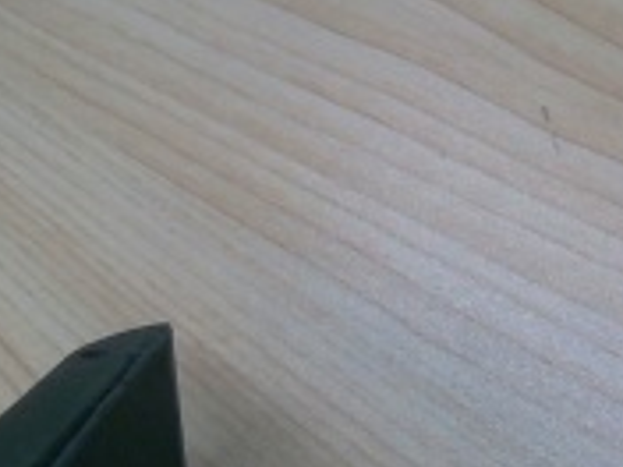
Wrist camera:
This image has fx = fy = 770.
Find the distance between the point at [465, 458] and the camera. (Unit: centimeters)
Approx. 9.7 cm.
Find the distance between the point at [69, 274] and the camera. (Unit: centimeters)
Approx. 12.2 cm.
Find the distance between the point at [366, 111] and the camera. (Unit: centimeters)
Approx. 13.6 cm.
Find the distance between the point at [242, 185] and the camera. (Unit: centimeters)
Approx. 12.9 cm.
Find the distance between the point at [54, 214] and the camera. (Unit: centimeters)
Approx. 12.9 cm.
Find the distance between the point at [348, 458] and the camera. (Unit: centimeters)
Approx. 9.9 cm.
